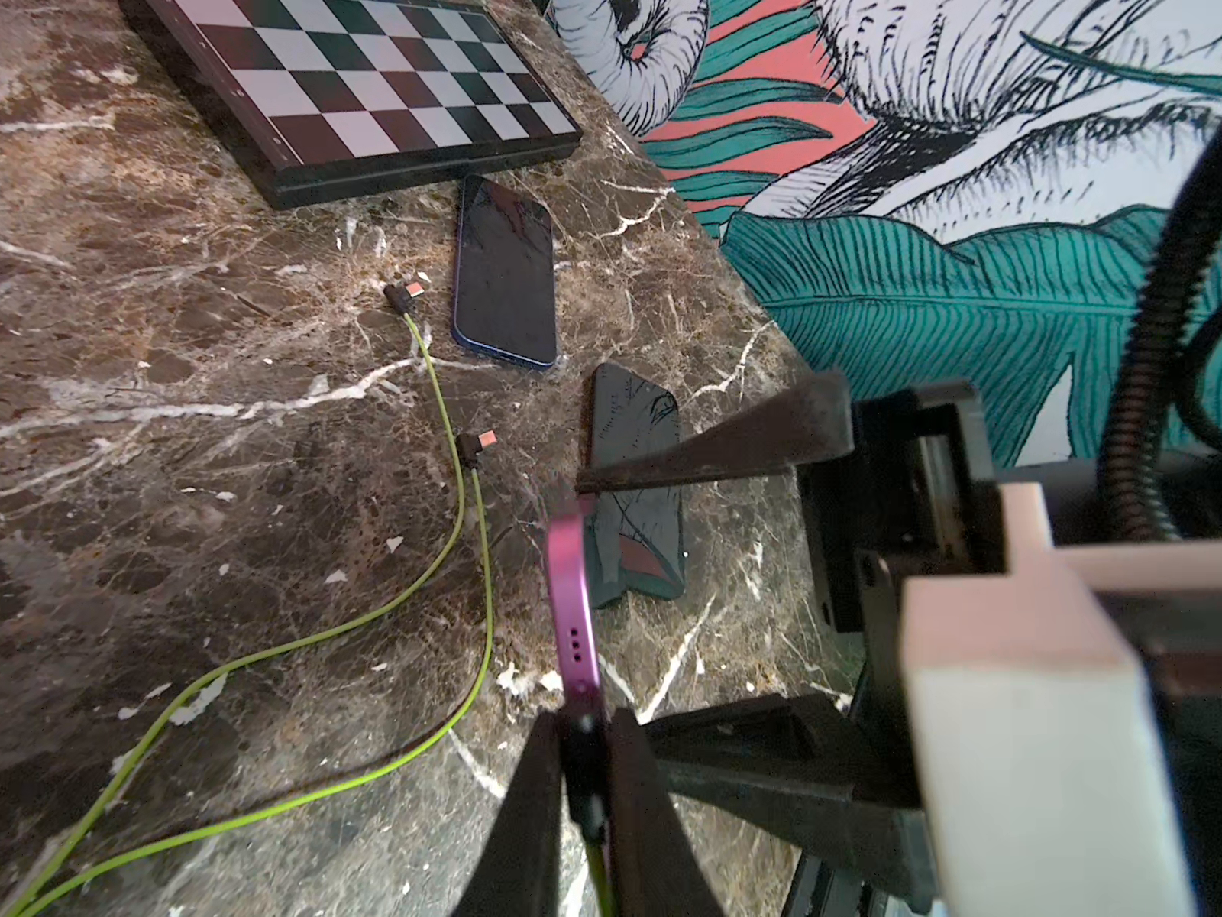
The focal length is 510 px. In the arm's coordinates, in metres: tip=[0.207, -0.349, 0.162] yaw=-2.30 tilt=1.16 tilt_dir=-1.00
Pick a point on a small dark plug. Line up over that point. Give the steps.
Small dark plug: at (583, 753)
Spot straight below the gripper: (388, 783)
Error right in the picture: about -0.005 m (measured parallel to the ground, though from here the point appears right of the landing spot)
Error up in the picture: about -0.003 m
Picture right, in the arm's axes = (cos(yaw), sin(yaw)) = (cos(-2.30), sin(-2.30)) = (-0.666, -0.746)
Picture up, in the arm's axes = (-sin(yaw), cos(yaw)) = (0.746, -0.666)
Move = error right * picture right + error up * picture up = -0.005 * (-0.666, -0.746) + (-0.003) * (0.746, -0.666) = (0.001, 0.006) m
New position = tip + move = (0.207, -0.349) + (0.001, 0.006) = (0.208, -0.343) m
Distance to move = sqrt(0.001^2 + 0.006^2) = 0.006 m
Lined up before moving (within 0.02 m)? 0.006 < 0.02, so yes
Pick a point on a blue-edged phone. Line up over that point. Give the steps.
Blue-edged phone: at (505, 269)
Spot straight below the gripper: (388, 783)
Error right in the picture: about 0.017 m
Error up in the picture: about 0.282 m
Picture right, in the arm's axes = (cos(yaw), sin(yaw)) = (cos(-2.30), sin(-2.30)) = (-0.666, -0.746)
Picture up, in the arm's axes = (-sin(yaw), cos(yaw)) = (0.746, -0.666)
Move = error right * picture right + error up * picture up = 0.017 * (-0.666, -0.746) + 0.282 * (0.746, -0.666) = (0.199, -0.200) m
New position = tip + move = (0.207, -0.349) + (0.199, -0.200) = (0.406, -0.549) m
Distance to move = sqrt(0.199^2 + (-0.200)^2) = 0.282 m
Lined up before moving (within 0.02 m)? 0.282 >= 0.02, so no
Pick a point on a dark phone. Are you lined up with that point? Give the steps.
Dark phone: at (632, 411)
Spot straight below the gripper: (388, 783)
Error right in the picture: about 0.120 m
Error up in the picture: about 0.211 m
Picture right, in the arm's axes = (cos(yaw), sin(yaw)) = (cos(-2.30), sin(-2.30)) = (-0.666, -0.746)
Picture up, in the arm's axes = (-sin(yaw), cos(yaw)) = (0.746, -0.666)
Move = error right * picture right + error up * picture up = 0.120 * (-0.666, -0.746) + 0.211 * (0.746, -0.666) = (0.077, -0.230) m
New position = tip + move = (0.207, -0.349) + (0.077, -0.230) = (0.284, -0.579) m
Distance to move = sqrt(0.077^2 + (-0.230)^2) = 0.243 m
Lined up (within 0.02 m)? 0.243 >= 0.02, so no
